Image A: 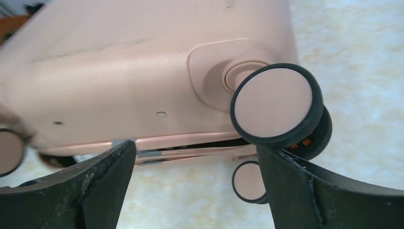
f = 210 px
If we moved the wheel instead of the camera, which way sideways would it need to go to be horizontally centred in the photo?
Left
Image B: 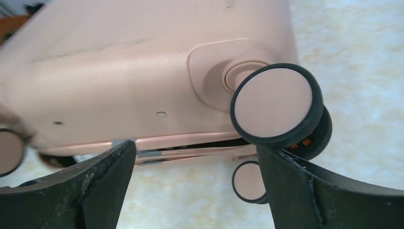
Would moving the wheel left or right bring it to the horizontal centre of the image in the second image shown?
Left
